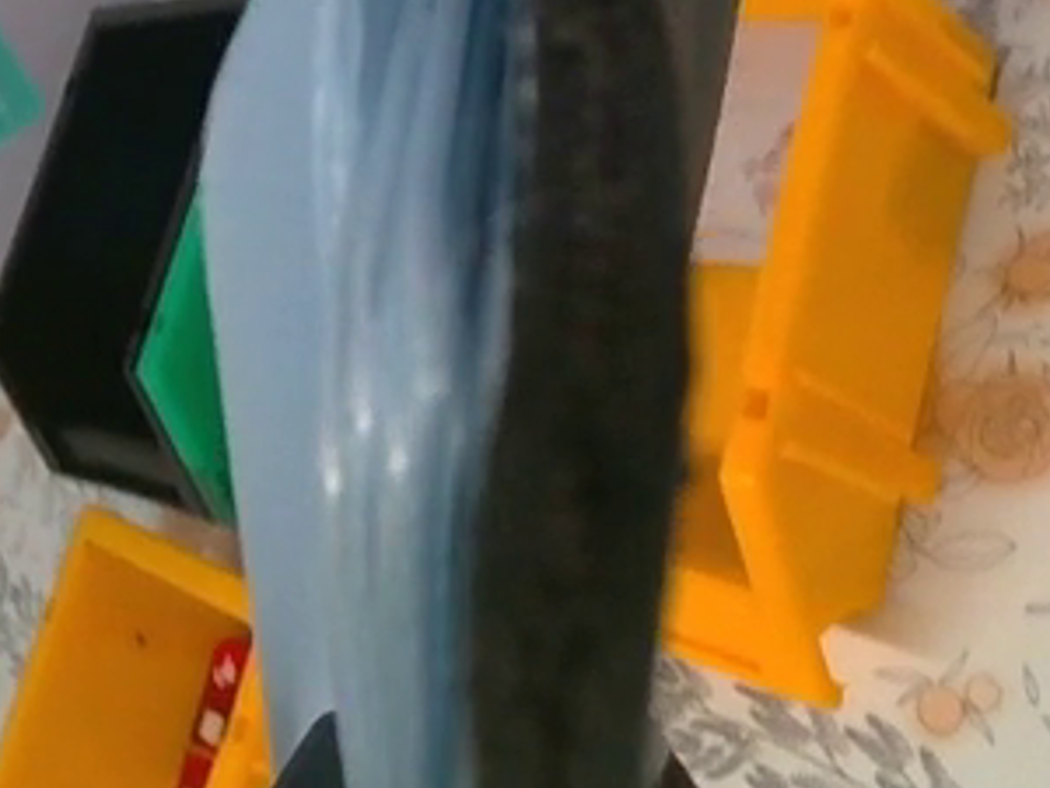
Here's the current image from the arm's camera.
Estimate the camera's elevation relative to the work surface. about 327 mm
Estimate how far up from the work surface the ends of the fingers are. about 254 mm
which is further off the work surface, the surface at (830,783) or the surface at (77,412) the surface at (77,412)
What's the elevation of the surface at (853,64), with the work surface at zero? about 73 mm
